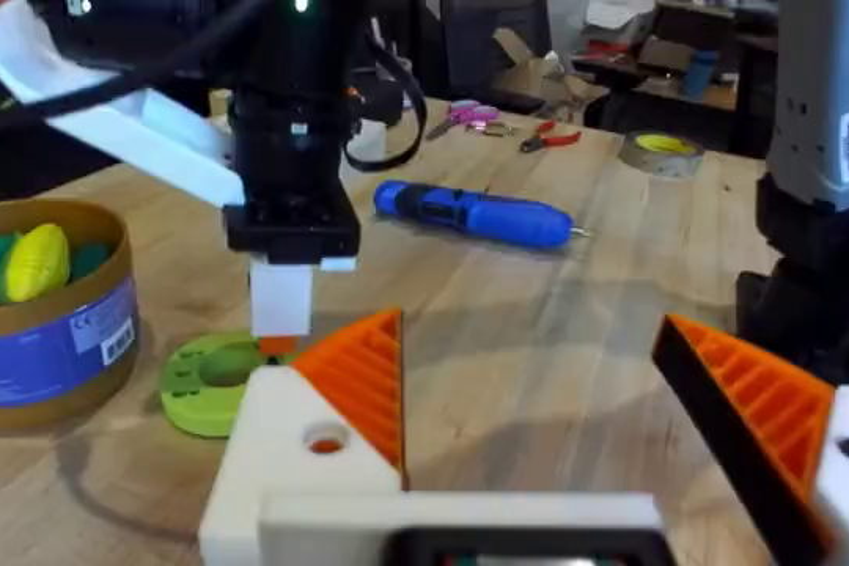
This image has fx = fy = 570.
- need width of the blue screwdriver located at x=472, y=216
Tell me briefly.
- 4.4 cm, roughly.
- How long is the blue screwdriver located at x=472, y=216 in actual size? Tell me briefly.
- I'd guess 20.4 cm.
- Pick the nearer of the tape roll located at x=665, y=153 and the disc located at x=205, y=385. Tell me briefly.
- the disc
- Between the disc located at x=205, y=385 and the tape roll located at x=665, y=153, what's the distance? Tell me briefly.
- About 67.0 cm, straight-line.
